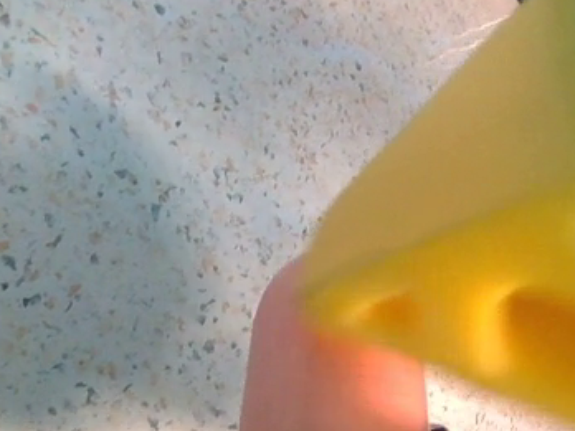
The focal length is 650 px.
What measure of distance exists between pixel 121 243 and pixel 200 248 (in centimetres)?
2.5

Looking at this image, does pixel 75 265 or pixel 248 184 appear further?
pixel 248 184

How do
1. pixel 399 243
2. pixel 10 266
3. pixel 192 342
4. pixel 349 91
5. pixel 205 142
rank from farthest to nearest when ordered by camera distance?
pixel 349 91 > pixel 205 142 > pixel 192 342 > pixel 10 266 > pixel 399 243

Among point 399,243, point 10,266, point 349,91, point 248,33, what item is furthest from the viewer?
point 349,91

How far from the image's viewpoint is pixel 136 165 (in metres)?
0.16

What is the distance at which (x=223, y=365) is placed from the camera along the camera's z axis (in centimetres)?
16.3

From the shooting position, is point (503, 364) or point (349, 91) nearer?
point (503, 364)

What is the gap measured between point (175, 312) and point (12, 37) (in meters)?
0.07

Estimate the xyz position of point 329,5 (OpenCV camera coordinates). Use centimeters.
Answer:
(1.7, -8.2, 26.1)

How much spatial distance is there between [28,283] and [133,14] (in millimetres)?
78

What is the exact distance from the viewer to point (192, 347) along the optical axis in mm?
155

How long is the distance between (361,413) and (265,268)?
0.13 metres

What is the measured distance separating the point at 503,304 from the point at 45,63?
0.12 metres

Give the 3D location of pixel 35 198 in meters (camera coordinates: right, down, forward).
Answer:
(-0.050, -0.003, 0.132)

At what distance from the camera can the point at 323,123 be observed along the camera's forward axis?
234 millimetres

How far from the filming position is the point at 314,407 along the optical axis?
0.06m

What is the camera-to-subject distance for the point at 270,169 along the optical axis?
20.1cm

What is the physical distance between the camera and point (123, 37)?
6.46 inches

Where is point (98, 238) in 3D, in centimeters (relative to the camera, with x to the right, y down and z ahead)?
(-4.1, 0.5, 14.2)

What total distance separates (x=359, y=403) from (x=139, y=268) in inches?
3.84

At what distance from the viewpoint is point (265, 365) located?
6.6 centimetres

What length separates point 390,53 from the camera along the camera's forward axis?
0.30 m
